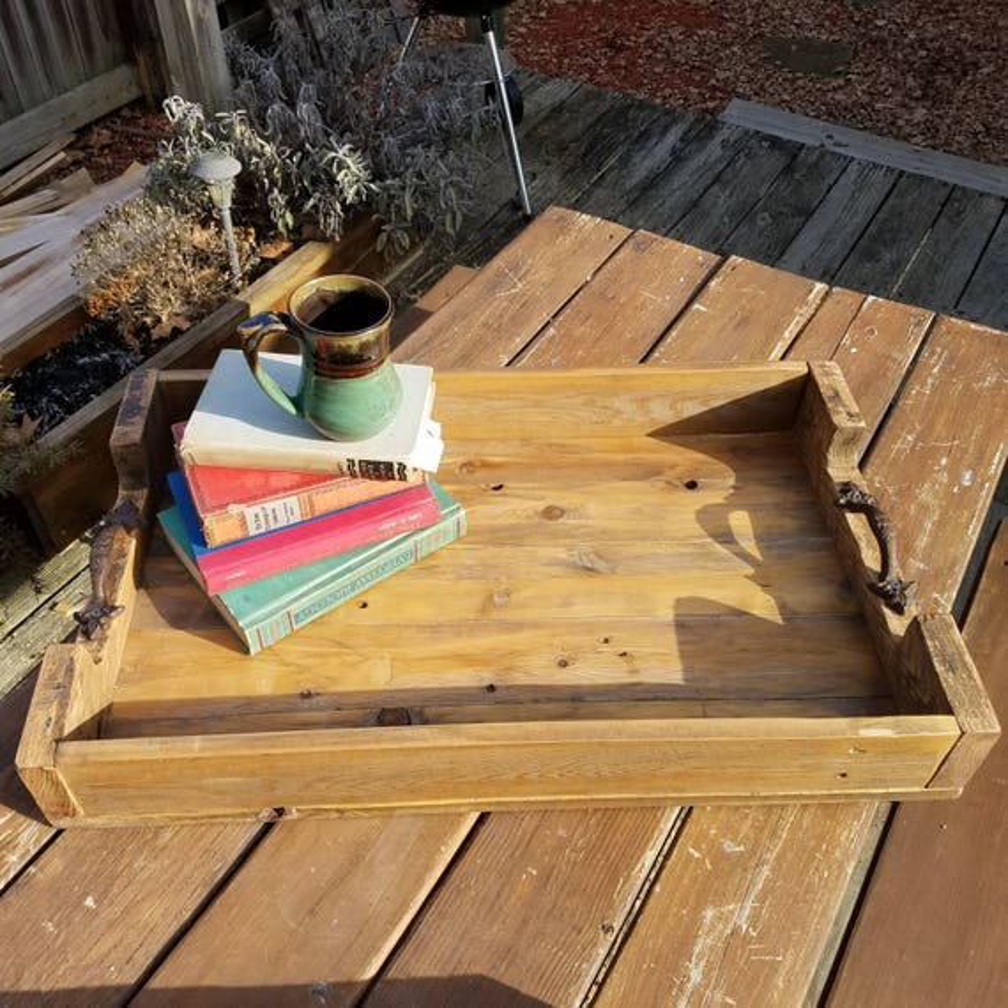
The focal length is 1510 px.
The camera is separated from the white book at column 296, row 439 by 1.10m.
The range from the camera to the wooden serving tray at column 534, row 625 is 1.15m.
Measured from the camera, the green book at column 313, row 579 is 1.12m away.
Relative to the camera, the red book at column 303, row 536 sits at a depth of 1.12m.
The camera sees the spot at pixel column 563, row 559 at a depth of 1.20m.
The distance between the lens and the glazed pottery mug at column 333, row 356 is 1.06m.
The camera sees the spot at pixel column 778, row 685 at a depth of 1.11m.
